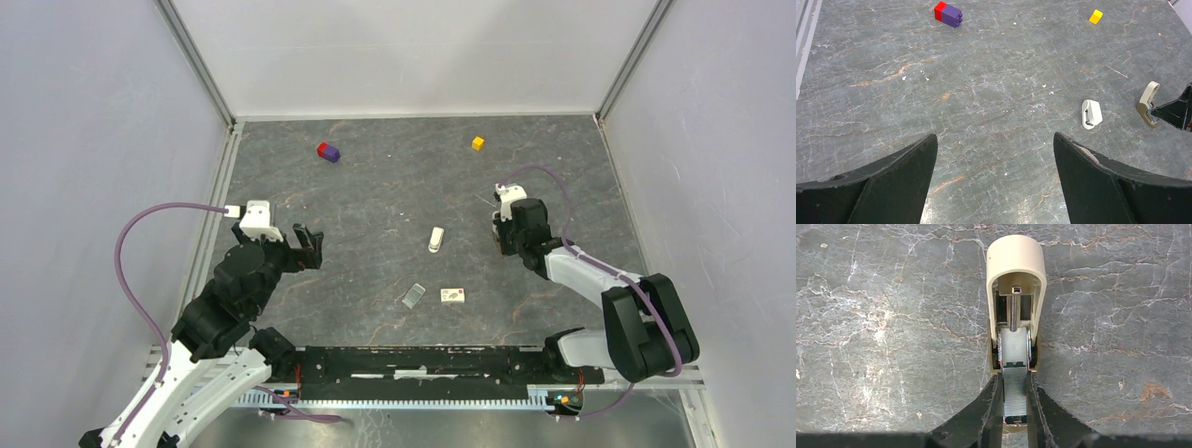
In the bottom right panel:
Prompt: what is distance between the spot at pixel (982, 401) and the stapler at (1015, 264)
In m, please. Just the number.
Response: 0.049

Prompt: Need to know how much deeper the spot at pixel (975, 270) is than the spot at pixel (982, 401). In m, please. Just the number.
Response: 0.066

Prompt: Work out how far the stapler at (1015, 264) is from the camera's viewpoint. In m, please. Just the number.
Response: 0.101

Prompt: distance from camera to the spot at pixel (912, 325)? In m, please. Just the number.
Response: 0.173

Prompt: Camera-to-spot at pixel (856, 366) range? In m, please. Just the number.
Response: 0.175

Prompt: Say the depth of the spot at pixel (1077, 349). In m, please. Just the number.
Response: 0.172

Prompt: In three-dimensional space, how far apart are the spot at pixel (1077, 349) and the spot at pixel (900, 393)? In m, please. Just the number.
Response: 0.108

Prompt: The spot at pixel (935, 232): more than 0.1 meters from the lens or not?
Response: Yes

